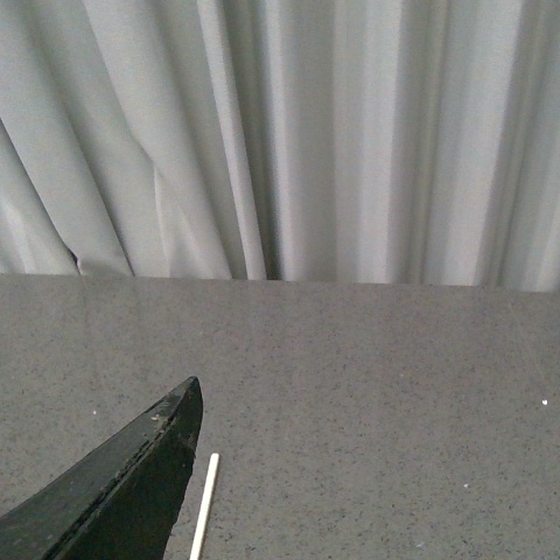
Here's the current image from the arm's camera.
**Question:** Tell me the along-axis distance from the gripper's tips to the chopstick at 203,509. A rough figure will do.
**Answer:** In the gripper's forward direction, the gap from the tips to the chopstick at 203,509 measures 6 in.

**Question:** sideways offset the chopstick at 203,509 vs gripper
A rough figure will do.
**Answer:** Taken left-right from the claw, the chopstick at 203,509 is located 5 in left.

